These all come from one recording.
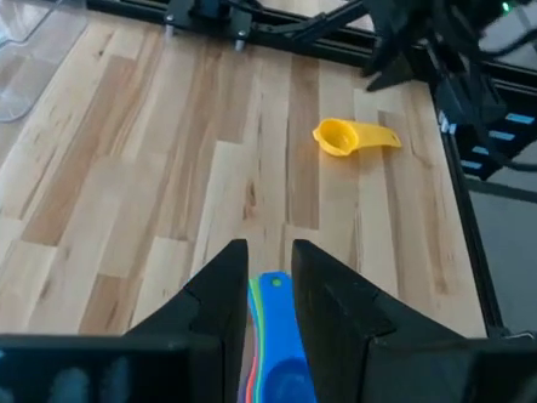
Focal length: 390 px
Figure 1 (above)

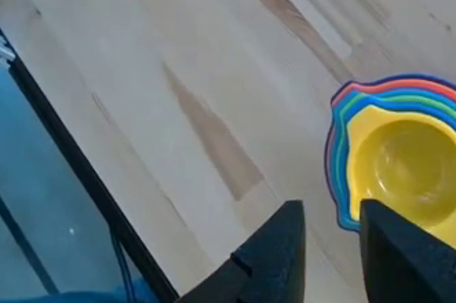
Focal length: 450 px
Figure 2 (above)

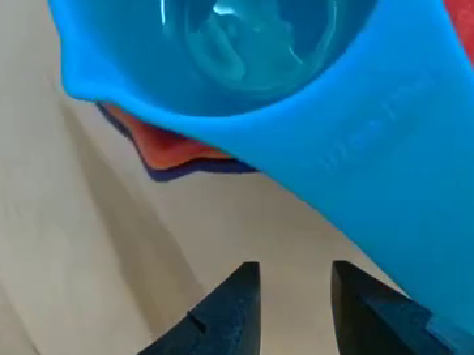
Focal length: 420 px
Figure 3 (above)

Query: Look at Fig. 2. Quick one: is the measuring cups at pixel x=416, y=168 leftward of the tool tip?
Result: No
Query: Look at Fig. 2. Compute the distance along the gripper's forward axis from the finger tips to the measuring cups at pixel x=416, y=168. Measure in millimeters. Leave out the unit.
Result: 87
